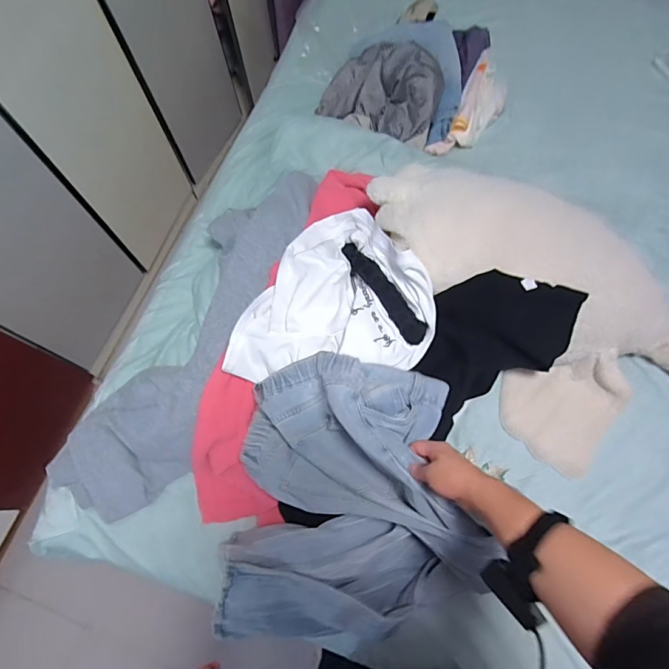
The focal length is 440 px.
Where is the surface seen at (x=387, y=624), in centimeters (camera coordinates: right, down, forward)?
(8.3, 45.8, 69.4)

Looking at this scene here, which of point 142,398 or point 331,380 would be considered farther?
point 142,398

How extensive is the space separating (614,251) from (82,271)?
5.316ft

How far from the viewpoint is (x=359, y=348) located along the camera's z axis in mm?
772

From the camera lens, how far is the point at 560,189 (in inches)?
43.41

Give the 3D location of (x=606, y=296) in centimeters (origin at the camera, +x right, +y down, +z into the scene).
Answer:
(44.4, -6.2, 72.0)

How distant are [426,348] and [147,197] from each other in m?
1.10

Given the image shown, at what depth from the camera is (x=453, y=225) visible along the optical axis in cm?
72.9

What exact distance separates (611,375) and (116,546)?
988 mm

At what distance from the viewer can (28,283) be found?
1.50m

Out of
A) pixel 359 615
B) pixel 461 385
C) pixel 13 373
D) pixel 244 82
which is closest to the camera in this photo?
pixel 359 615

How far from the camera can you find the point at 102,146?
1.26 metres

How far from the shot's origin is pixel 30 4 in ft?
3.28

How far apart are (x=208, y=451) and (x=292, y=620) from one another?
31.9 centimetres

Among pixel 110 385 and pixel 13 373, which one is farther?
pixel 13 373

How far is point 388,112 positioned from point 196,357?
0.75 m

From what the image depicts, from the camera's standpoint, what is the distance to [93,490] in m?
0.82

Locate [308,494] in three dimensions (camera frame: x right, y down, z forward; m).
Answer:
(-0.042, 0.259, 0.713)

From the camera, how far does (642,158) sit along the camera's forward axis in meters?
1.14

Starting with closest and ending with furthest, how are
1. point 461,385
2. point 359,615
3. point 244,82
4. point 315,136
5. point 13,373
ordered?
point 359,615
point 461,385
point 315,136
point 13,373
point 244,82

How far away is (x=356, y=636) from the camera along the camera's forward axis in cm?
71.5

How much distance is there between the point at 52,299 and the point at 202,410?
1087 mm

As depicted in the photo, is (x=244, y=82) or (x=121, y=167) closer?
(x=121, y=167)
